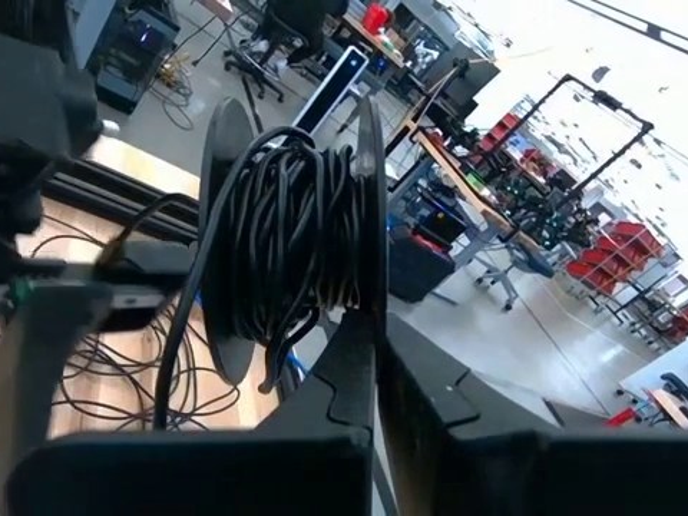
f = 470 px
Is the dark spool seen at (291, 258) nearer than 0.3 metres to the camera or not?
Yep
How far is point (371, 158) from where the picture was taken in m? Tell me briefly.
Point (371, 158) sits 0.105 metres from the camera.
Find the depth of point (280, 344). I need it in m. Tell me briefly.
Point (280, 344) has a depth from the camera of 0.116 metres.
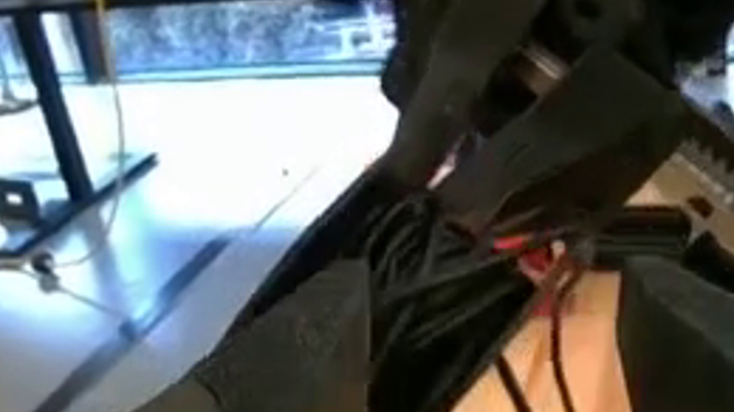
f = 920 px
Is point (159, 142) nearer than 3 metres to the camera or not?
Nope
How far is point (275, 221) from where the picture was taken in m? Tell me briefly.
Point (275, 221) sits 2.864 metres from the camera.
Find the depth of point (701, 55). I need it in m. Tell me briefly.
Point (701, 55) has a depth from the camera of 0.230 metres.
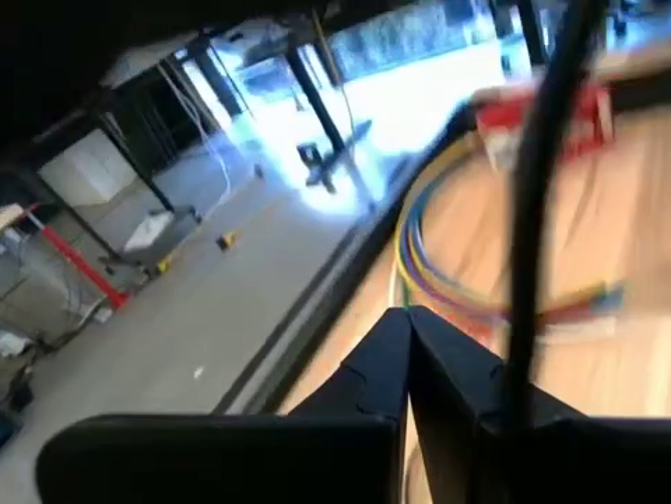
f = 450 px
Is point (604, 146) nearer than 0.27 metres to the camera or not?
Nope
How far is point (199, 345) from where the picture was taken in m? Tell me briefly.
Point (199, 345) sits 2.119 metres from the camera.
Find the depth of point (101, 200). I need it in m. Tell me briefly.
Point (101, 200) has a depth from the camera of 3.710 metres.
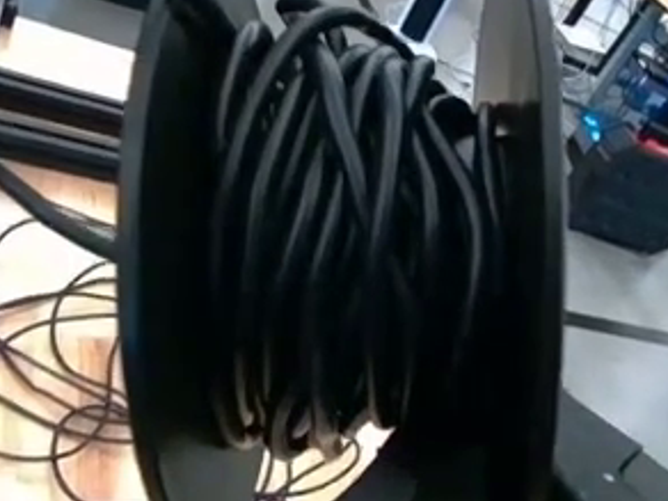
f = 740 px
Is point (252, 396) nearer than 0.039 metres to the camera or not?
Nope
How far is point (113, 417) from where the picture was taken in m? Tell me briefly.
Point (113, 417) sits 0.377 metres from the camera.
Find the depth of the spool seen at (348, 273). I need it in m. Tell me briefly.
The spool seen at (348, 273) has a depth from the camera of 0.082 metres.
